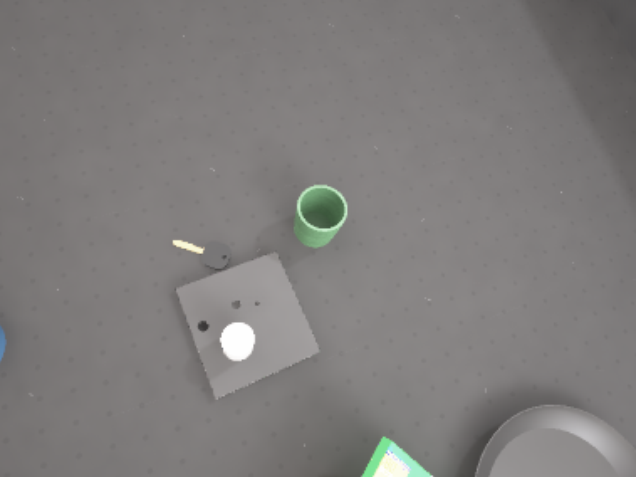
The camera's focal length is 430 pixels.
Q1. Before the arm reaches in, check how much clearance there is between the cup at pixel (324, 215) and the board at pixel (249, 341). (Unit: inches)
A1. 1.1 inches

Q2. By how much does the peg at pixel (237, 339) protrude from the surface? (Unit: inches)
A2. 1.3 inches

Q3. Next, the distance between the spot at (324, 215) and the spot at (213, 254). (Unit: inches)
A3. 4.7 inches

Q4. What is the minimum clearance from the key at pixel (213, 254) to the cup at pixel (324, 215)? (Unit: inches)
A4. 2.6 inches

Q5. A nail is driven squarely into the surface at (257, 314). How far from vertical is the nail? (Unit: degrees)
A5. 1 deg

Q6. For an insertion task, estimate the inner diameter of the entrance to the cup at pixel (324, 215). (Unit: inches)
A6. 1.7 inches

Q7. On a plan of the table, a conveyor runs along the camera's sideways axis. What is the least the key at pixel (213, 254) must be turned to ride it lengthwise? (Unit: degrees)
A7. 16 deg

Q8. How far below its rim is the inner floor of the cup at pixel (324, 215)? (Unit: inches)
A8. 1.8 inches

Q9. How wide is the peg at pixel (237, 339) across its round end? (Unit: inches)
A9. 1.1 inches

